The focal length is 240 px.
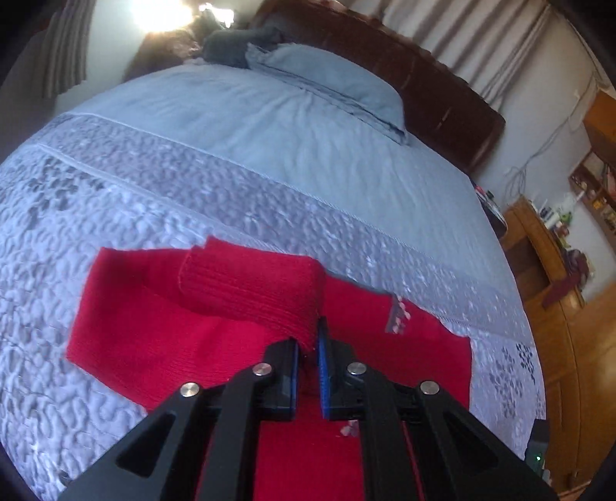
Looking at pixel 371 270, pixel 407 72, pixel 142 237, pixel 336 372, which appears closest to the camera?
pixel 336 372

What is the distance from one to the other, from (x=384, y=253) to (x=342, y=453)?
0.35 metres

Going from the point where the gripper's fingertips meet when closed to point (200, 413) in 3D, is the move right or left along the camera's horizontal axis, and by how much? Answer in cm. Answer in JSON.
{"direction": "left", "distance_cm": 3.2}

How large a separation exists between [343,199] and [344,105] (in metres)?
0.65

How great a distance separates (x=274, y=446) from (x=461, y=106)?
1.73 m

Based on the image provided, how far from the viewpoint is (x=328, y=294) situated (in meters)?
0.32

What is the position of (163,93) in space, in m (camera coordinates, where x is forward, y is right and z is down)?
(0.424, -0.390, -0.457)

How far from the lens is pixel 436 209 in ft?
2.19

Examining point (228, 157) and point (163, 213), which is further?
point (228, 157)

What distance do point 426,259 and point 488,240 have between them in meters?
0.61

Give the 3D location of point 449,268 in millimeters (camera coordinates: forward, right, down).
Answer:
(508, 351, 15)

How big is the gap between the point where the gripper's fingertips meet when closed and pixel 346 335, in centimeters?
18.0

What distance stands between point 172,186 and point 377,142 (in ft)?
2.41

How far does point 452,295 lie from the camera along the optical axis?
1.474 feet

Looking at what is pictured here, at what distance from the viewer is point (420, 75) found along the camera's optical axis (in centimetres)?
93.0

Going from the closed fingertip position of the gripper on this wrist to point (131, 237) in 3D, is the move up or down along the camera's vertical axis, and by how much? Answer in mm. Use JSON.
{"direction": "up", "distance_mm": 65}

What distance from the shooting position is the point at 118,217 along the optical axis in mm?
228

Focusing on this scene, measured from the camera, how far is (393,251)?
1.468 feet

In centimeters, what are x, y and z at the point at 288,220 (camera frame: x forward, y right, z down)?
(37.1, -3.1, -6.6)

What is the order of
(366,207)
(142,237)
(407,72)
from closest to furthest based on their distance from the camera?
(142,237)
(366,207)
(407,72)

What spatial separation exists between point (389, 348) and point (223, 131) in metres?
0.52

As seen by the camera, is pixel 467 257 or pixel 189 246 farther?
pixel 467 257

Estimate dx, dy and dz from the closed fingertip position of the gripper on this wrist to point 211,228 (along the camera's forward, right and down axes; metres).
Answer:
(0.165, -0.129, -0.080)

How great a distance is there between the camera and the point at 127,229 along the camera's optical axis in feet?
0.75

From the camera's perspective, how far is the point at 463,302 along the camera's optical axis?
451mm

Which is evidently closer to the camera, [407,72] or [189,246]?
[189,246]

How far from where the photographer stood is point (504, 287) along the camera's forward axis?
24.32 inches
